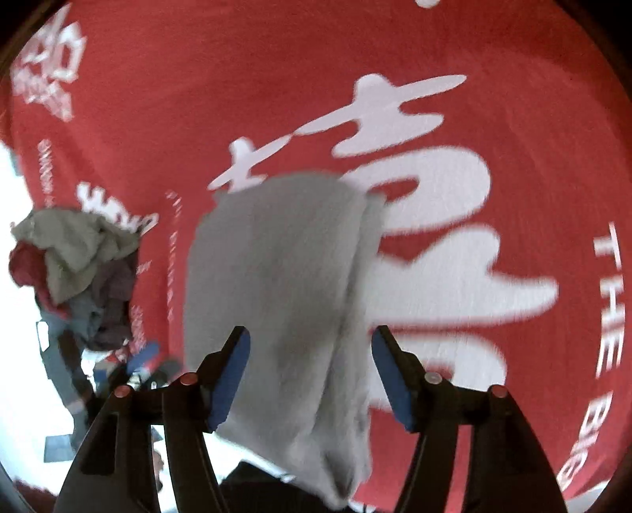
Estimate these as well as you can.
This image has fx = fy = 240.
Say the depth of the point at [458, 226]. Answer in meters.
0.140
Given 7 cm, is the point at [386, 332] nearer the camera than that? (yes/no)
No
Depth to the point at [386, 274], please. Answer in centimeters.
17.1
